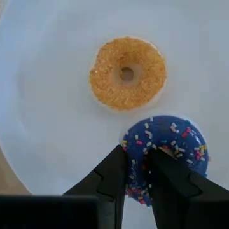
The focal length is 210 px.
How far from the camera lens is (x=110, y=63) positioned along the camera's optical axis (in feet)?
0.394

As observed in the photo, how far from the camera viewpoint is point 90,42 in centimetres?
13.9

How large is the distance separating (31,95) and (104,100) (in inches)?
2.09

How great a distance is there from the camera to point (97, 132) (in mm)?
148

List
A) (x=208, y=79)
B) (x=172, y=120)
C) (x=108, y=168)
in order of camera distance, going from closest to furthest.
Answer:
(x=108, y=168), (x=172, y=120), (x=208, y=79)

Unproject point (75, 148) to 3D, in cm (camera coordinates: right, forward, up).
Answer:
(-2.8, 14.8, -2.5)

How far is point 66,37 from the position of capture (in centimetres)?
13.6

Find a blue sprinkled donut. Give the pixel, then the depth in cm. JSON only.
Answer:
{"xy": [174, 143], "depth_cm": 9.1}

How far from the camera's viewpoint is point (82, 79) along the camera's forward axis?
144 millimetres

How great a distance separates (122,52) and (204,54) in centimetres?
5.8

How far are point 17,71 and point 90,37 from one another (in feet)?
0.174

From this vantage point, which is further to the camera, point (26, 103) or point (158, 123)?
point (26, 103)

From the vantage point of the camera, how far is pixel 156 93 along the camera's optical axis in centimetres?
12.1

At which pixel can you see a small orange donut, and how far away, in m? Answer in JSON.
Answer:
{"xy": [127, 72], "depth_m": 0.122}

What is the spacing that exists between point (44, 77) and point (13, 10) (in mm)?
44

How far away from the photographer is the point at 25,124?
13.9cm

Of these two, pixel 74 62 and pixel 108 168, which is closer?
pixel 108 168

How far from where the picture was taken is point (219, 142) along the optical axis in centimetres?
14.5

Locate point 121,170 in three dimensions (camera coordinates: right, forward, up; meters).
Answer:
(0.002, 0.073, -0.020)
